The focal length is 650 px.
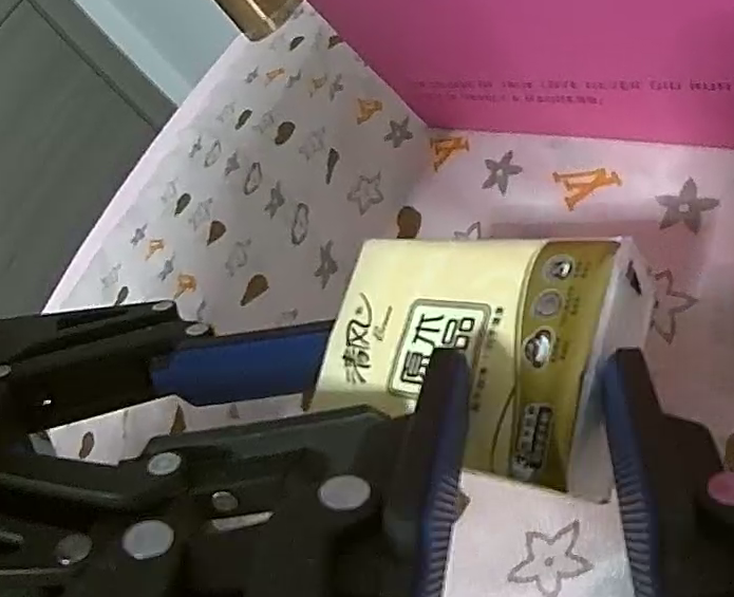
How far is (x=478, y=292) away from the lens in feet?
0.45

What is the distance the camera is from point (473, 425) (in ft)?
0.42

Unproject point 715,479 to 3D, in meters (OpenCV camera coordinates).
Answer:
(0.044, 0.025, 0.074)

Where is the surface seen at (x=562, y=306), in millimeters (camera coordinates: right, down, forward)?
(37, 2, 122)

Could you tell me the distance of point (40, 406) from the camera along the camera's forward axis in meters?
0.17

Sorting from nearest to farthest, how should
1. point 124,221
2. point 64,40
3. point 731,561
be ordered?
point 731,561, point 124,221, point 64,40

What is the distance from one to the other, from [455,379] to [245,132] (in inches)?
14.01

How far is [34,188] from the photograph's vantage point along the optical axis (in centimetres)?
135.7

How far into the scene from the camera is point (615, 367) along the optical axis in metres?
0.11

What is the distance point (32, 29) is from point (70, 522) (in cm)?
149.7

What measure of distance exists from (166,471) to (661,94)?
0.544 ft

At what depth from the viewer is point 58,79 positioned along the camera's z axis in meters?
1.33

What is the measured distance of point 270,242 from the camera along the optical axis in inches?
12.89

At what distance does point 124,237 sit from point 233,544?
44.1cm

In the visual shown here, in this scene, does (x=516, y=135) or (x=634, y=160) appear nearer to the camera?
(x=634, y=160)

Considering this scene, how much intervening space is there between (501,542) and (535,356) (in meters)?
0.07

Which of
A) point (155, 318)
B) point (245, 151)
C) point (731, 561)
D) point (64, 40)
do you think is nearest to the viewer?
point (731, 561)

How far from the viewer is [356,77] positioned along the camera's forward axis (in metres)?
0.37

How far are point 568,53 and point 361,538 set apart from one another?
0.517 feet

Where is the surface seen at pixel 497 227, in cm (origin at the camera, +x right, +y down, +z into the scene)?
(4.6, -2.5, 22.7)

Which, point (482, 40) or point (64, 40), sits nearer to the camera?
point (482, 40)

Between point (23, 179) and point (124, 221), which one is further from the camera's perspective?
point (23, 179)

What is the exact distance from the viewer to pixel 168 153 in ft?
1.69
